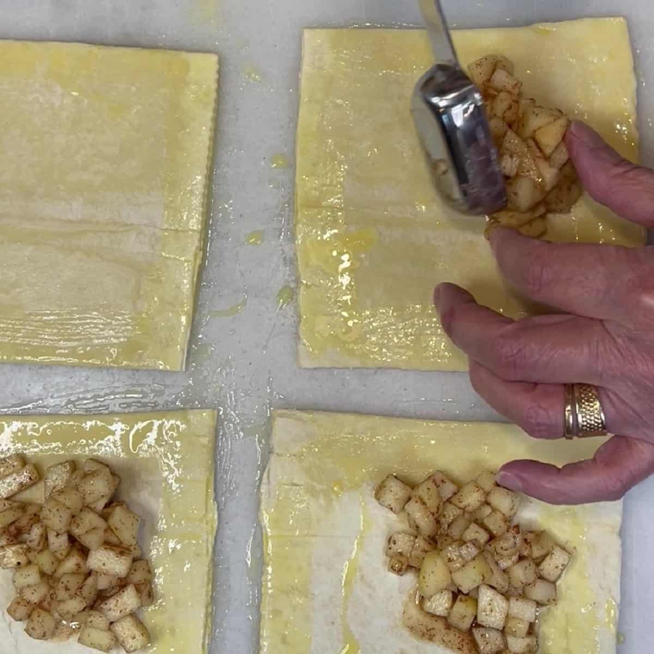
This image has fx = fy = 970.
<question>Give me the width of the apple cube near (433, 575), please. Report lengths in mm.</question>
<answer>11 millimetres.</answer>
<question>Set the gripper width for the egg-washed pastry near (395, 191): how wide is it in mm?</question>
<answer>125 millimetres.</answer>
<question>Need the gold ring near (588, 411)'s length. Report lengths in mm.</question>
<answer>18 millimetres.</answer>
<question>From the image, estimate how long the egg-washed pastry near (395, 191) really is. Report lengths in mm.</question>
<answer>177 millimetres.</answer>
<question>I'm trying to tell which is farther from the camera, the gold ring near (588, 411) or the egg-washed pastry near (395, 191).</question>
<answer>The egg-washed pastry.</answer>
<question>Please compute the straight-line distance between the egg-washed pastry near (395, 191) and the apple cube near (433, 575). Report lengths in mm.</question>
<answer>144 millimetres.</answer>
